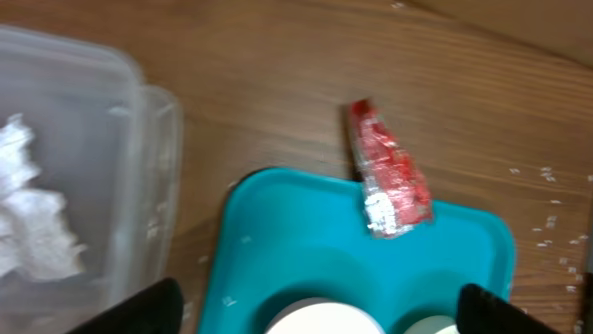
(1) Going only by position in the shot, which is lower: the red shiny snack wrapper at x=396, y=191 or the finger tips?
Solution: the finger tips
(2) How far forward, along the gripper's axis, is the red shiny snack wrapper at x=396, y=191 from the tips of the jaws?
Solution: 196 millimetres
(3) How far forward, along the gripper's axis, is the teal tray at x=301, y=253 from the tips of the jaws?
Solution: 179 millimetres
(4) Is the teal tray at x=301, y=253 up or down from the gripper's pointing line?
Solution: down
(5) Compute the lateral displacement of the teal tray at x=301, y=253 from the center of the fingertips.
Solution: 19 millimetres left
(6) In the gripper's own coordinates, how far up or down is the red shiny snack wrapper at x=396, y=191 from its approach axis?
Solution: 69 millimetres down
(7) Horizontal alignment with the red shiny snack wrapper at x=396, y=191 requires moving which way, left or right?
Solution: right
